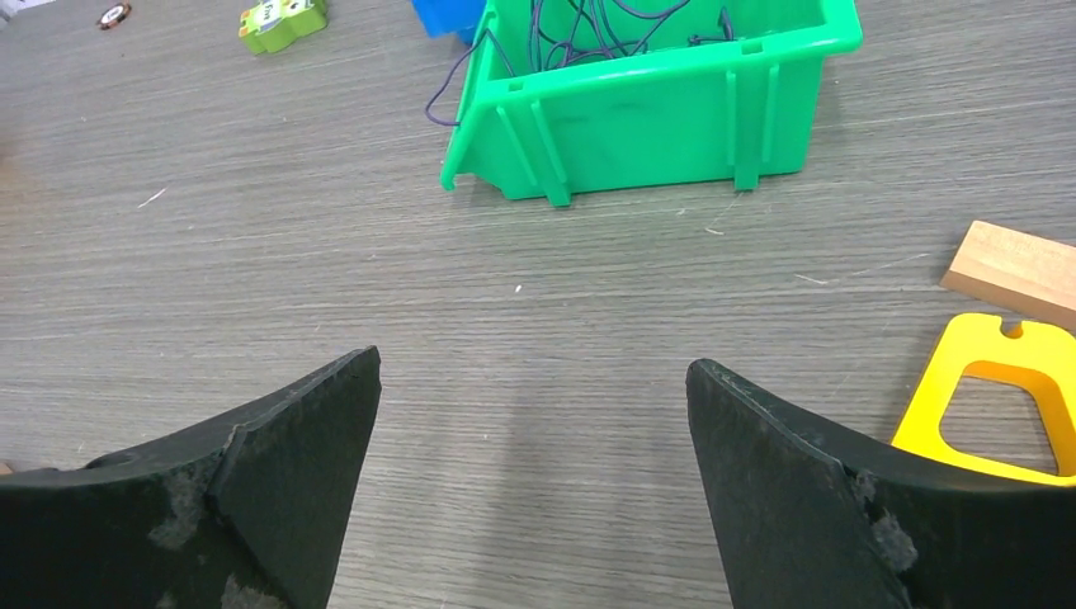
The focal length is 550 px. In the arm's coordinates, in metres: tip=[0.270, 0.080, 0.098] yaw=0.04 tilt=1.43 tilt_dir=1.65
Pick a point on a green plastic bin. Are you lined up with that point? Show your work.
Green plastic bin: pixel (678, 114)
Where the gripper would land, going straight down: (598, 455)
Offset right in the image ~ 0.052 m
Offset up in the image ~ 0.119 m
Image right, in the arm's axes = (cos(yaw), sin(yaw)) = (cos(0.04), sin(0.04)) = (0.999, 0.040)
Image up, in the arm's axes = (-sin(yaw), cos(yaw)) = (-0.040, 0.999)
Move = offset right * image right + offset up * image up = 0.052 * (0.999, 0.040) + 0.119 * (-0.040, 0.999) = (0.047, 0.121) m
Target = tip + move = (0.270, 0.080) + (0.047, 0.121) = (0.317, 0.201) m
Length of the move = sqrt(0.047**2 + 0.121**2) = 0.130 m
Lined up (within 0.02 m)? 0.130 >= 0.02, so no
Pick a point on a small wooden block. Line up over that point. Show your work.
Small wooden block: pixel (1014, 267)
Where the gripper would land, going straight down: (598, 455)
Offset right in the image ~ 0.160 m
Offset up in the image ~ 0.051 m
Image right, in the arm's axes = (cos(yaw), sin(yaw)) = (cos(0.04), sin(0.04)) = (0.999, 0.040)
Image up, in the arm's axes = (-sin(yaw), cos(yaw)) = (-0.040, 0.999)
Move = offset right * image right + offset up * image up = 0.160 * (0.999, 0.040) + 0.051 * (-0.040, 0.999) = (0.158, 0.057) m
Target = tip + move = (0.270, 0.080) + (0.158, 0.057) = (0.428, 0.137) m
Length of the move = sqrt(0.158**2 + 0.057**2) = 0.168 m
Lined up before moving (within 0.02 m)? 0.168 >= 0.02, so no
